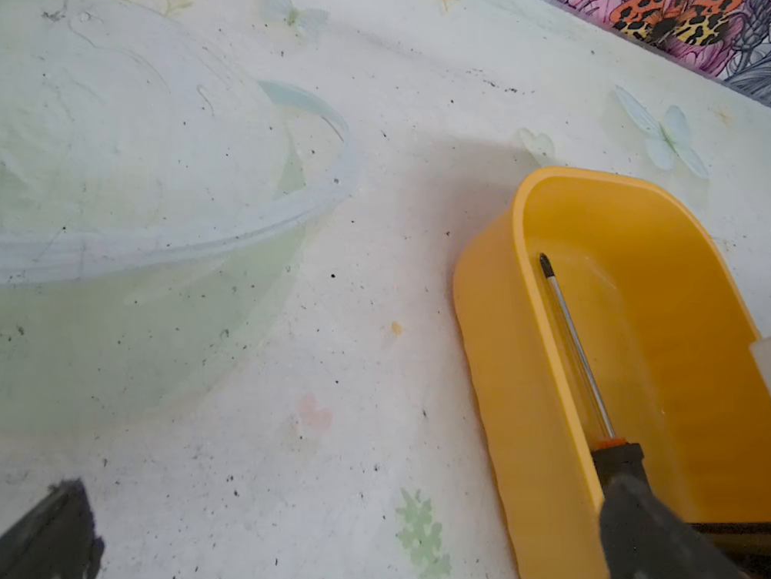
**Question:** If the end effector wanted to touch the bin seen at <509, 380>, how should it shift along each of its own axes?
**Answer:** Right by 71 mm, then down by 73 mm, then forward by 110 mm

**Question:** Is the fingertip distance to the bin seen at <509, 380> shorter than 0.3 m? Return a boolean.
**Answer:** True

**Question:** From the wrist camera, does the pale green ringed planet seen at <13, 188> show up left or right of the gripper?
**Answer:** Left

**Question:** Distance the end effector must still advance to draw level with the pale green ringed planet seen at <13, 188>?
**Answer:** 126 mm

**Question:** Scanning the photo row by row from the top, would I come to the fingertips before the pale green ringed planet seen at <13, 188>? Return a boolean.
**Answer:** False

